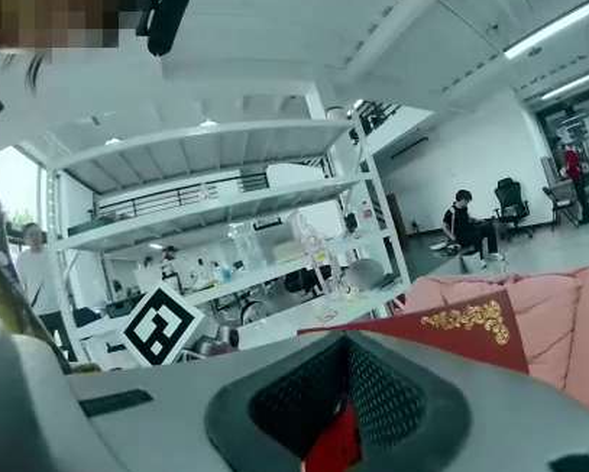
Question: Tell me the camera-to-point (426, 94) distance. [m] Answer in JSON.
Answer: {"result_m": 2.57}

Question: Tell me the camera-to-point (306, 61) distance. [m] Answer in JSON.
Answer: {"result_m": 1.91}

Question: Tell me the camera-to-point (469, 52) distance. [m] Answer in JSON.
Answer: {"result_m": 1.68}

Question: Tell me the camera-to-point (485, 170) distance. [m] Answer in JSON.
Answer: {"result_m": 3.13}

